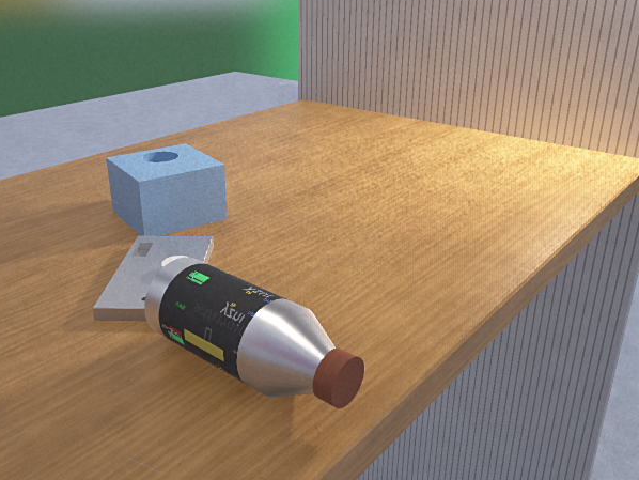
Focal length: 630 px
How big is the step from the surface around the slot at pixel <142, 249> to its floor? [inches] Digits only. 0.3
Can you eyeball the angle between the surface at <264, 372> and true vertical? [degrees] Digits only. 3
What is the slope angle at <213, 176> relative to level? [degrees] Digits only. 90
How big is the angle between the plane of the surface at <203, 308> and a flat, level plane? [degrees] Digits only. 46
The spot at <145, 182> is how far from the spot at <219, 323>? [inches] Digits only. 9.3
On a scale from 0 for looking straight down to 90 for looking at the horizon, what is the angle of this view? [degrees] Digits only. 65
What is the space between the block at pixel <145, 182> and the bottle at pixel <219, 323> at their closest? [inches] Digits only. 6.0
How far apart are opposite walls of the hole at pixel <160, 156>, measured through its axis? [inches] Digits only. 1.4
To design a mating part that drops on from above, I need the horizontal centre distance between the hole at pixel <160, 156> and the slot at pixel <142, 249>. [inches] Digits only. 4.5
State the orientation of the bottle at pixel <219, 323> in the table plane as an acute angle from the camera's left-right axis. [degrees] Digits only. 39
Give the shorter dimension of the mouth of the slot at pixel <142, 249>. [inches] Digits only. 0.5
